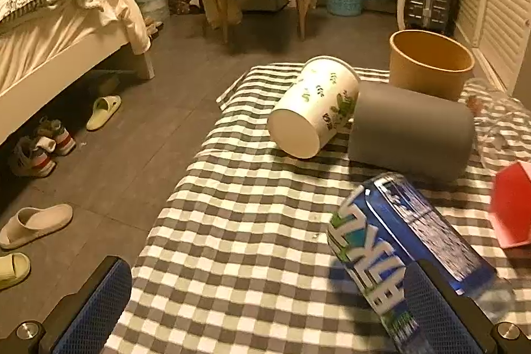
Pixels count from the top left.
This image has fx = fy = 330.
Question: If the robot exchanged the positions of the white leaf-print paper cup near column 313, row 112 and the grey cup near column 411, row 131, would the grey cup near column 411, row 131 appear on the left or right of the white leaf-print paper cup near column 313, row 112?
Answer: Left.

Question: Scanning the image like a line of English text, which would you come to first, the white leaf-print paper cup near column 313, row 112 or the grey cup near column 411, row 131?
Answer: The white leaf-print paper cup.

